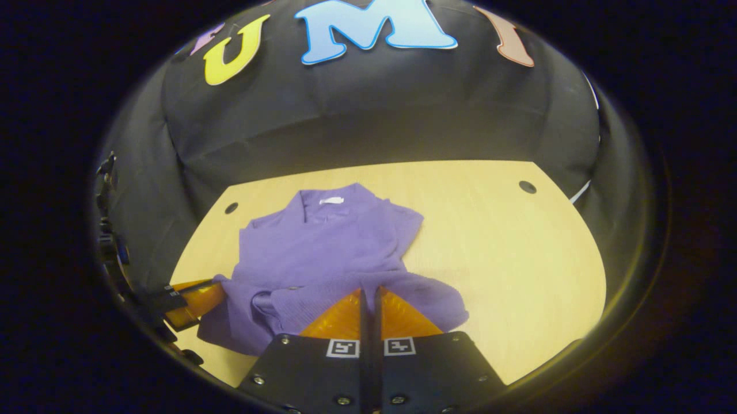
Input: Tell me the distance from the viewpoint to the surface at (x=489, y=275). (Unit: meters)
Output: 0.205
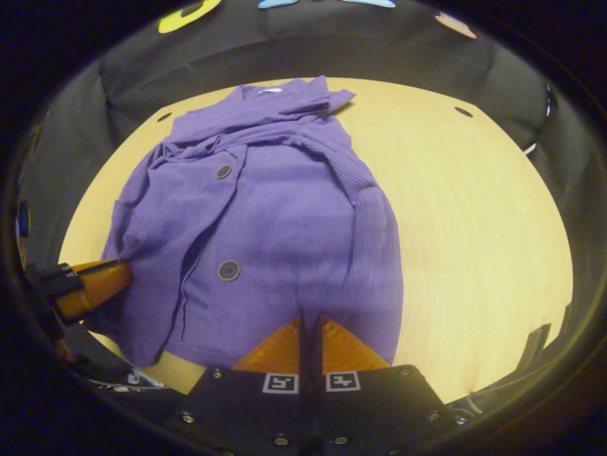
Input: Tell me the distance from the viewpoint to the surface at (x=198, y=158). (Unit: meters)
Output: 0.237
